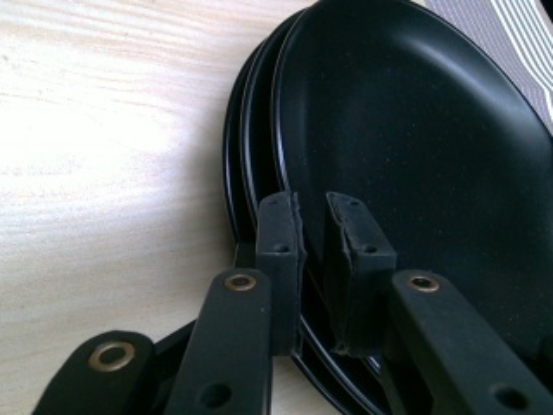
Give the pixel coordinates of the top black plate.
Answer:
(432,156)

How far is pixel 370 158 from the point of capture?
0.180 meters

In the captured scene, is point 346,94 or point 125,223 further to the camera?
point 346,94

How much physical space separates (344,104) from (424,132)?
0.178ft

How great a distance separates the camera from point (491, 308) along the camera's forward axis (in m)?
0.179

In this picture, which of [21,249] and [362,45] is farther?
[362,45]

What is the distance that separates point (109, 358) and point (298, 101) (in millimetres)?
123

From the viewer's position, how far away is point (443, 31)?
0.210 m

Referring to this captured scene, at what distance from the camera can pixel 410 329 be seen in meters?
0.063

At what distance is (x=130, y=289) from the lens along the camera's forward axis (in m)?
0.125

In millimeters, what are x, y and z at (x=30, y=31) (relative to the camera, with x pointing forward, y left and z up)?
(137, 91, 65)

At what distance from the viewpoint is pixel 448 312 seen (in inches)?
2.51

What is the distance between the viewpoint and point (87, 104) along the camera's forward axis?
139 millimetres

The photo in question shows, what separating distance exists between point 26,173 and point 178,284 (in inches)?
2.42

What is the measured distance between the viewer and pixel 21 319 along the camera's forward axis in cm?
10.7

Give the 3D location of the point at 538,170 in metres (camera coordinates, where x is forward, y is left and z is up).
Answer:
(0.216, -0.152, 0.022)

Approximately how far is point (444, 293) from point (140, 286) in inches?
3.82

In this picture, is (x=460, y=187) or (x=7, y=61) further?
(x=460, y=187)
